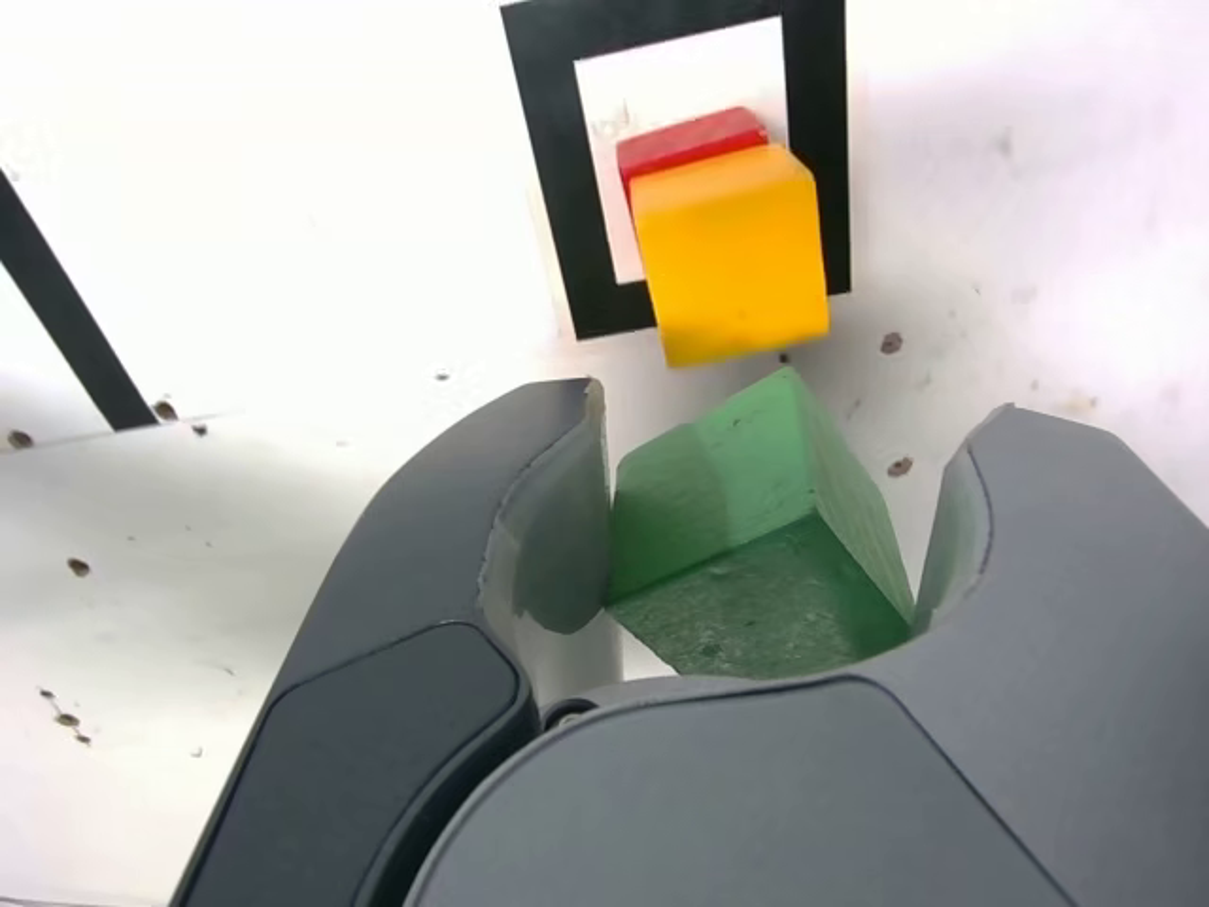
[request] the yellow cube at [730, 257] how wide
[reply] Roughly 0.039 meters.
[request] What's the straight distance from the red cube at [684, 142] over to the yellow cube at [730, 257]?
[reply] Roughly 0.055 meters.
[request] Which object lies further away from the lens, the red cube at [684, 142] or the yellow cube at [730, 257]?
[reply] The red cube.
